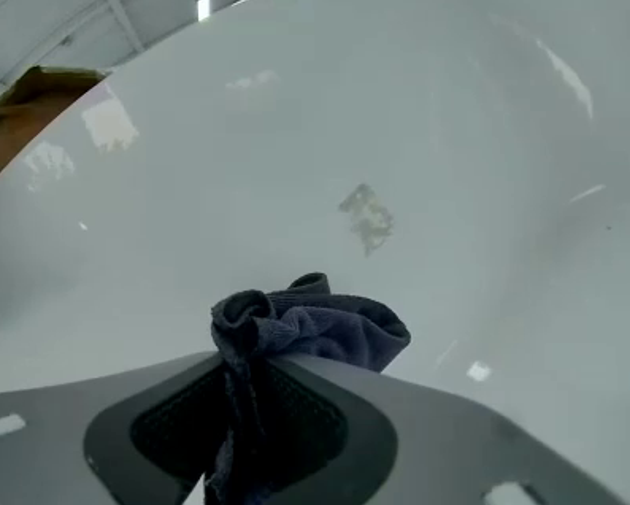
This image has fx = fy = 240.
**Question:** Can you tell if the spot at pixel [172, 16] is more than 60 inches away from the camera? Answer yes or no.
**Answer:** Yes.

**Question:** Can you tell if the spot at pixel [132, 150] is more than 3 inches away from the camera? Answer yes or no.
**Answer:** Yes.

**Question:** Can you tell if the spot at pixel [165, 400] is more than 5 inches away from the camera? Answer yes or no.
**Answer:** No.

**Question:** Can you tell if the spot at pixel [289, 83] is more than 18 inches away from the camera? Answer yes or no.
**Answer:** No.

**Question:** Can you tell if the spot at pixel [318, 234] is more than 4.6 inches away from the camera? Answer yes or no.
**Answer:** Yes.

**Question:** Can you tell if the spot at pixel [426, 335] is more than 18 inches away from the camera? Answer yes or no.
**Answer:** No.

